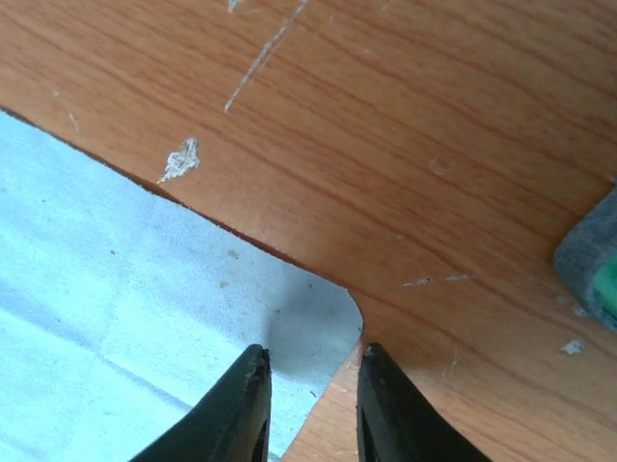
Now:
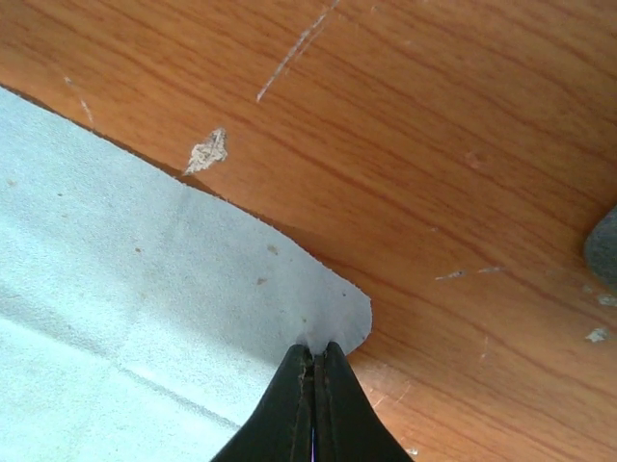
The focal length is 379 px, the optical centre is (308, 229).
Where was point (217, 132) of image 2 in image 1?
[189, 141]
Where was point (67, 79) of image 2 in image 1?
[55, 93]
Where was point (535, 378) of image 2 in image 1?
[509, 388]
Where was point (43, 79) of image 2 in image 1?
[36, 93]
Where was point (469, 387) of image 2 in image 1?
[441, 393]
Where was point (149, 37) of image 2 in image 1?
[125, 52]
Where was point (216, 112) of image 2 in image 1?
[188, 122]
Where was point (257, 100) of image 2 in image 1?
[225, 110]
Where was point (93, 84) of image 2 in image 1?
[79, 97]
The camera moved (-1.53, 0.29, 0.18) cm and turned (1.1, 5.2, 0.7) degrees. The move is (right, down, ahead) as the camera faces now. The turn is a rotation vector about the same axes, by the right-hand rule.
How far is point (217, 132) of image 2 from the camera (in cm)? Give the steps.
In image 1: (189, 141)
Lens distortion: small
Without the rotation = (189, 141) rotated by (-1.1, -5.2, -0.7) degrees = (150, 148)
Disparity in x = 150 - 217 = -67 px
Pixels from centre = 150 - 308 = -158 px
Depth = (focal length · move right - pixels from centre · move ahead) / disparity = (379 · (-1.53) - (-158) · 0.18) / (-67) = (-579.87 - (-28.44)) / (-67) = -551.43 / (-67) = 8.2 cm
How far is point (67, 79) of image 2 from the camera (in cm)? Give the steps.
In image 1: (55, 93)
Lens distortion: small
Without the rotation = (55, 93) rotated by (-1.1, -5.2, -0.7) degrees = (2, 96)
Disparity in x = 2 - 67 = -65 px
Pixels from centre = 2 - 308 = -306 px
Depth = (focal length · move right - pixels from centre · move ahead) / disparity = (379 · (-1.53) - (-306) · 0.18) / (-65) = (-579.87 - (-55.08)) / (-65) = -524.79 / (-65) = 8.1 cm
